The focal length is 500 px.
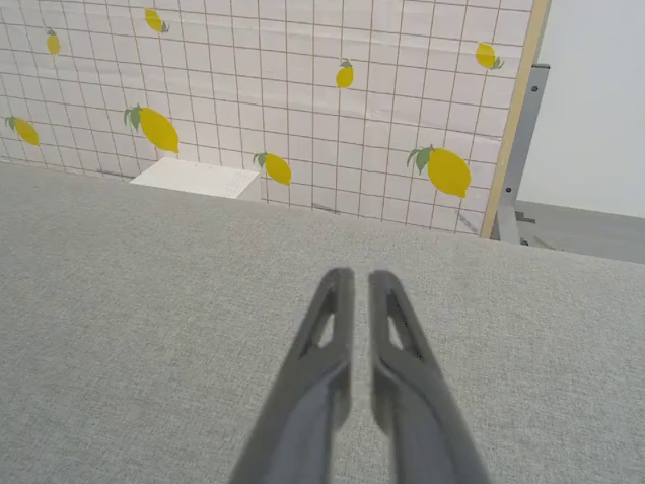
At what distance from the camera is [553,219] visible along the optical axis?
1107 millimetres

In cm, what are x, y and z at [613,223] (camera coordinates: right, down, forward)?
(64.2, -4.0, 107.4)

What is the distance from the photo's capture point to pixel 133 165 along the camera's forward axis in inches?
43.67

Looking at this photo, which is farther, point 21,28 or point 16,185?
point 21,28

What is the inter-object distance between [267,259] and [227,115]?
658mm

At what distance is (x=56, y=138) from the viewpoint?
1130 millimetres

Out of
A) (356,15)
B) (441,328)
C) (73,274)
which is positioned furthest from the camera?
(356,15)

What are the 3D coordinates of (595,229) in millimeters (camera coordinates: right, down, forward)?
(613, -27, 1092)

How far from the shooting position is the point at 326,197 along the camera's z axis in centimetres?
101.2

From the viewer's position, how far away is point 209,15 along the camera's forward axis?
0.885m

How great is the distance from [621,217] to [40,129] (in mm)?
1296

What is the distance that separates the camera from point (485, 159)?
0.884m

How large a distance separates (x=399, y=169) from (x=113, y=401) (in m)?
0.749

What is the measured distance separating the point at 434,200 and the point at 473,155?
0.115 metres

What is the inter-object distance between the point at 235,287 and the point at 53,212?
0.671 feet

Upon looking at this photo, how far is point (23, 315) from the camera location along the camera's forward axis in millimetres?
330

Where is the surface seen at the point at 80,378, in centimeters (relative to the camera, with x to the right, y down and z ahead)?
(-13.5, 7.7, 28.6)

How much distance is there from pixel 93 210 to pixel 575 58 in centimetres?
89.1

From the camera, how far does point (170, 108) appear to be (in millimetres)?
1008

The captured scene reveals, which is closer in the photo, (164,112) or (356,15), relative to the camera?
(356,15)

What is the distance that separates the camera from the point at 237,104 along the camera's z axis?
37.87 inches

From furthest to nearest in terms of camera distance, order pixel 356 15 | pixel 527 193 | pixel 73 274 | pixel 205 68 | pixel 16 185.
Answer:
pixel 527 193 → pixel 205 68 → pixel 356 15 → pixel 16 185 → pixel 73 274

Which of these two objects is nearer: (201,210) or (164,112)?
(201,210)
